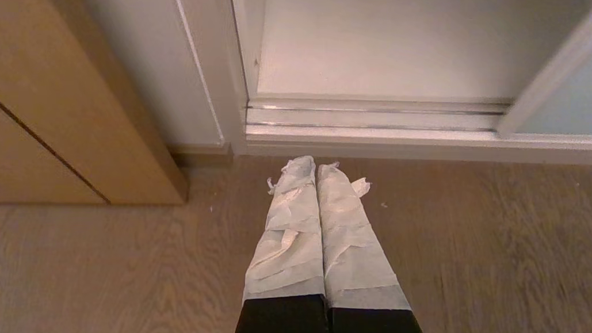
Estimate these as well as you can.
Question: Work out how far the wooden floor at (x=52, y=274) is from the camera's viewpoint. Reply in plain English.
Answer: The wooden floor at (x=52, y=274) appears at a camera distance of 68.5 centimeters.

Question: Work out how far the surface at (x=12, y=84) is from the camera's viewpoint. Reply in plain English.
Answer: The surface at (x=12, y=84) appears at a camera distance of 42.0 centimeters.

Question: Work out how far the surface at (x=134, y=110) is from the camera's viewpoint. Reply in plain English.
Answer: The surface at (x=134, y=110) appears at a camera distance of 50.1 centimeters.

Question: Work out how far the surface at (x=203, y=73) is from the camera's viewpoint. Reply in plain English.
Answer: The surface at (x=203, y=73) appears at a camera distance of 58.4 centimeters.

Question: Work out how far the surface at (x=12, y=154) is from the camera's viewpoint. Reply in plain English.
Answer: The surface at (x=12, y=154) appears at a camera distance of 55.8 centimeters.

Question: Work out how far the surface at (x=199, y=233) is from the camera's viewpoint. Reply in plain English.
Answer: The surface at (x=199, y=233) appears at a camera distance of 72.6 centimeters.

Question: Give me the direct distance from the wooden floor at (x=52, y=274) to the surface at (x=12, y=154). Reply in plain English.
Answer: From the wooden floor at (x=52, y=274) to the surface at (x=12, y=154) it is 26.3 centimeters.

